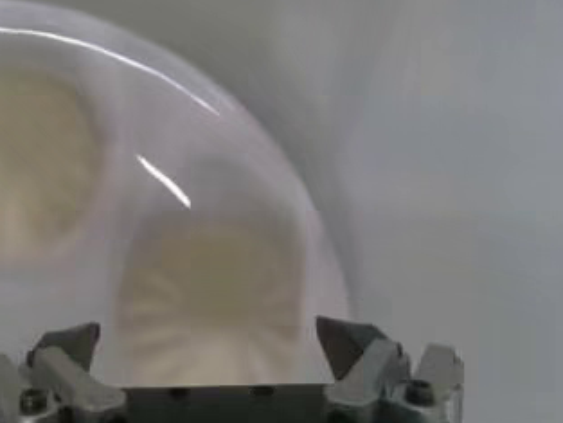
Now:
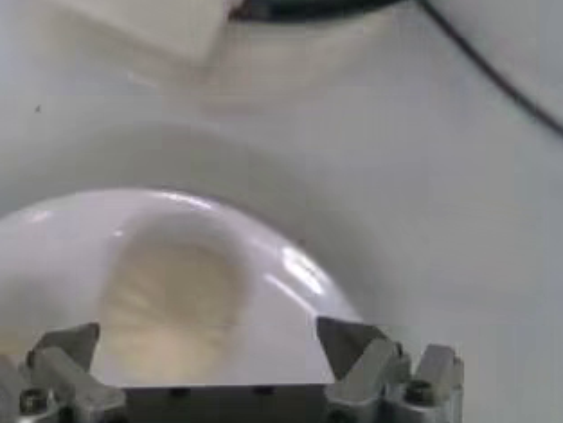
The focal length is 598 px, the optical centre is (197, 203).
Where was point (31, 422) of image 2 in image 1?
on the gripper
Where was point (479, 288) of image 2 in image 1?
[417, 80]
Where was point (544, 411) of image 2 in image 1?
[516, 216]
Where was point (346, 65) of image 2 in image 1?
out of view
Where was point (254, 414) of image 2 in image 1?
on the gripper
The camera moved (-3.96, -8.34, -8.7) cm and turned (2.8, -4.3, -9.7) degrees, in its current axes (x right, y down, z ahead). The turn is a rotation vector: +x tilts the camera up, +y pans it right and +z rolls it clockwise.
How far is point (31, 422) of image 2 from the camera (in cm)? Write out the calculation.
Same point in image 1: it moves with the camera, so can't triangulate
Depth: about 13.8 cm
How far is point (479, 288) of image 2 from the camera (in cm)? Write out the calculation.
Same point in image 1: (417, 80)
Lens distortion: small
With the camera's turn undone = (417, 80) rotated by (-2.8, 4.3, 9.7) degrees = (483, 150)
Shift in y = 150 - 288 = -138 px
Pixels from centre = 150 - 203 = -53 px
Depth = (focal length * move down - pixels from centre * move ahead) / shift = (598 * (-8.34) - (-53) * (-8.7)) / (-138) = (-4987.32 - 461.1) / (-138) = -5448.42 / (-138) = 39.5 cm
